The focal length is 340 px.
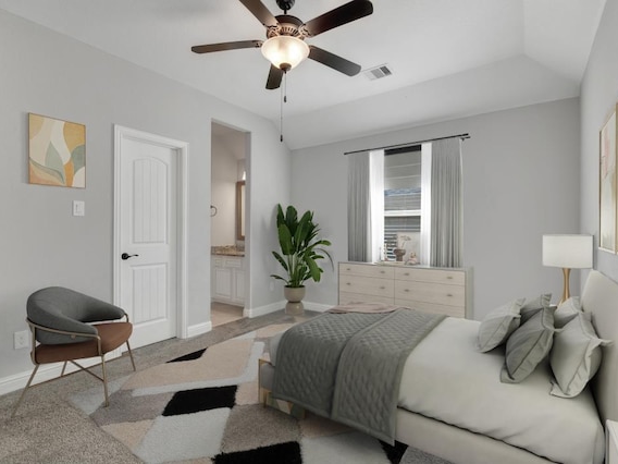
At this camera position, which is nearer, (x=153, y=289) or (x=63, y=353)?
(x=63, y=353)

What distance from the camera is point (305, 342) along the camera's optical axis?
6.93 ft

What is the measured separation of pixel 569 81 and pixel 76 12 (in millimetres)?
4248

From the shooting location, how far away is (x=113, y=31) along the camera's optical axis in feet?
9.08

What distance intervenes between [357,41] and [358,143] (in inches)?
79.9

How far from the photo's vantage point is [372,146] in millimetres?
4744

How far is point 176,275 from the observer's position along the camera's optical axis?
379cm

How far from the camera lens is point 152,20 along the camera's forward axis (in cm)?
261

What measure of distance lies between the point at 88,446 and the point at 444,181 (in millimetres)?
4000

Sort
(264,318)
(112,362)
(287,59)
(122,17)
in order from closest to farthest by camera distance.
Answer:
1. (287,59)
2. (122,17)
3. (112,362)
4. (264,318)

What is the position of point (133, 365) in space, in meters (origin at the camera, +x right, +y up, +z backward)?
(-1.47, -1.11, -2.85)

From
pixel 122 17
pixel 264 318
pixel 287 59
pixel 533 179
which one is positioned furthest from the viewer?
pixel 264 318

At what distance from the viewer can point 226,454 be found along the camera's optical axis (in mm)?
1836

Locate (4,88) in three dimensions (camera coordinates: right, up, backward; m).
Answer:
(-2.24, 1.05, -2.50)

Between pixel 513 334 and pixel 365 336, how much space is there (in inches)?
30.3

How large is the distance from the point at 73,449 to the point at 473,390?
2.11 m

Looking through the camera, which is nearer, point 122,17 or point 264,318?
point 122,17

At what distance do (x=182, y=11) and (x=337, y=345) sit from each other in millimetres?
2560

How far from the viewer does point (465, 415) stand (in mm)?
1582

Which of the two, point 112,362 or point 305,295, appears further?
point 305,295

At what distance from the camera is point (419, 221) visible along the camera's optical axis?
4.47 metres

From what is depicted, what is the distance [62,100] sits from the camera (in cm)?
281

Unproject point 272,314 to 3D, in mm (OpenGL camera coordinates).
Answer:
(-524, -1175, -4920)
